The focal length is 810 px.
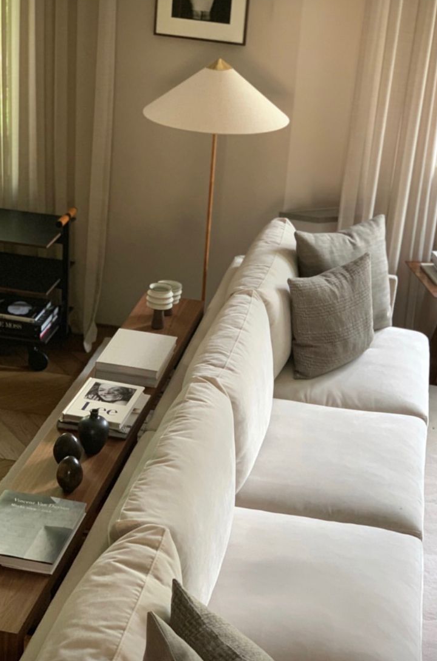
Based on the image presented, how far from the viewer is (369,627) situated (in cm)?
180

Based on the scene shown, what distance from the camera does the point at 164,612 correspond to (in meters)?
1.41

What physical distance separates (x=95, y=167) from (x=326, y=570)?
7.99 feet

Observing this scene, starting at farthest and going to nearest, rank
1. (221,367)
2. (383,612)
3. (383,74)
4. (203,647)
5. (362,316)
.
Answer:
(383,74) → (362,316) → (221,367) → (383,612) → (203,647)

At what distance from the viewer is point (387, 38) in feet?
11.6

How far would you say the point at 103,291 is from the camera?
4179mm

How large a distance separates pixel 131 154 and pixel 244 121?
93cm

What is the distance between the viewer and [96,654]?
1.26 meters

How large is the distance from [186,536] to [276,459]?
2.75ft

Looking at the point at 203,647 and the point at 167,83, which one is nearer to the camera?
the point at 203,647

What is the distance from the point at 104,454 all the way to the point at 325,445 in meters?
0.72

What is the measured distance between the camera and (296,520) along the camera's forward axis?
219 centimetres

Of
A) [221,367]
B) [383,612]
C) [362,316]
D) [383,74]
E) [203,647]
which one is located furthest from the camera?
[383,74]

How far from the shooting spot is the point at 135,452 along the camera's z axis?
7.62ft

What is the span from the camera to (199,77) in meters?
3.17

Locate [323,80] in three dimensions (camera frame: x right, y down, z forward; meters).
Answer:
(0.48, -1.15, 3.71)

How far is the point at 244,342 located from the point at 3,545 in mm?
938

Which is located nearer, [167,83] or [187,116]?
[187,116]

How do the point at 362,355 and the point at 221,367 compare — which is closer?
the point at 221,367

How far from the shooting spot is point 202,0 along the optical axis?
357 cm

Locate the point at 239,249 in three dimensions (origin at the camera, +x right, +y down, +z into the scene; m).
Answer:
(0.10, -0.41, 4.03)

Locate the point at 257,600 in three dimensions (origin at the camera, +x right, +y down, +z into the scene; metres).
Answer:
(0.09, 0.62, 1.85)

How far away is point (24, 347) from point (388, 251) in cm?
183
